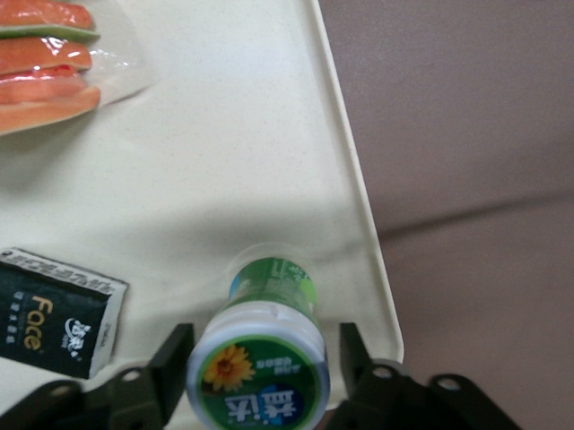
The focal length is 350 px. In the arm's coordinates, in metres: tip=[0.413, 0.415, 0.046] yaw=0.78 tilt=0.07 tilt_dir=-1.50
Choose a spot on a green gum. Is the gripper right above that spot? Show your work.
Green gum: pixel (265, 358)
Spot straight below the gripper: (269, 334)
Error right in the picture ≈ 0.002 m
Error up in the picture ≈ 0.008 m, ignoring height (the point only appears below the landing spot because of the viewpoint)
Picture right, in the arm's axes = (cos(yaw), sin(yaw)) = (cos(0.78), sin(0.78)) = (0.711, 0.703)
Picture up, in the arm's axes = (-sin(yaw), cos(yaw)) = (-0.703, 0.711)
Move = error right × picture right + error up × picture up = 0.002 × (0.711, 0.703) + 0.008 × (-0.703, 0.711) = (-0.004, 0.007) m
Goal = tip + move = (0.413, 0.415) + (-0.004, 0.007) = (0.409, 0.422) m
Length of the move = √((-0.004)² + 0.007²) = 0.008 m
Lined up (within 0.02 m)? 0.008 < 0.02, so yes
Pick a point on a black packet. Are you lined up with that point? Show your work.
Black packet: pixel (54, 322)
Spot straight below the gripper: (269, 334)
Error right in the picture ≈ -0.117 m
Error up in the picture ≈ -0.006 m, ignoring height (the point only appears above the landing spot because of the viewpoint)
Picture right, in the arm's axes = (cos(yaw), sin(yaw)) = (cos(0.78), sin(0.78)) = (0.711, 0.703)
Picture up, in the arm's axes = (-sin(yaw), cos(yaw)) = (-0.703, 0.711)
Move = error right × picture right + error up × picture up = -0.117 × (0.711, 0.703) + (-0.006) × (-0.703, 0.711) = (-0.079, -0.087) m
Goal = tip + move = (0.413, 0.415) + (-0.079, -0.087) = (0.334, 0.328) m
Length of the move = √((-0.079)² + (-0.087)²) = 0.118 m
Lined up (within 0.02 m)? 0.118 ≥ 0.02, so no
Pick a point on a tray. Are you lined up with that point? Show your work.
Tray: pixel (224, 161)
Spot straight below the gripper: (269, 334)
Error right in the picture ≈ -0.028 m
Error up in the picture ≈ 0.076 m
Picture right, in the arm's axes = (cos(yaw), sin(yaw)) = (cos(0.78), sin(0.78)) = (0.711, 0.703)
Picture up, in the arm's axes = (-sin(yaw), cos(yaw)) = (-0.703, 0.711)
Move = error right × picture right + error up × picture up = -0.028 × (0.711, 0.703) + 0.076 × (-0.703, 0.711) = (-0.073, 0.034) m
Goal = tip + move = (0.413, 0.415) + (-0.073, 0.034) = (0.340, 0.449) m
Length of the move = √((-0.073)² + 0.034²) = 0.081 m
Lined up (within 0.02 m)? 0.081 ≥ 0.02, so no
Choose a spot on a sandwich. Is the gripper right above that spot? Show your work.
Sandwich: pixel (48, 64)
Spot straight below the gripper: (269, 334)
Error right in the picture ≈ -0.100 m
Error up in the picture ≈ 0.123 m
Picture right, in the arm's axes = (cos(yaw), sin(yaw)) = (cos(0.78), sin(0.78)) = (0.711, 0.703)
Picture up, in the arm's axes = (-sin(yaw), cos(yaw)) = (-0.703, 0.711)
Move = error right × picture right + error up × picture up = -0.100 × (0.711, 0.703) + 0.123 × (-0.703, 0.711) = (-0.158, 0.017) m
Goal = tip + move = (0.413, 0.415) + (-0.158, 0.017) = (0.255, 0.432) m
Length of the move = √((-0.158)² + 0.017²) = 0.159 m
Lined up (within 0.02 m)? 0.159 ≥ 0.02, so no
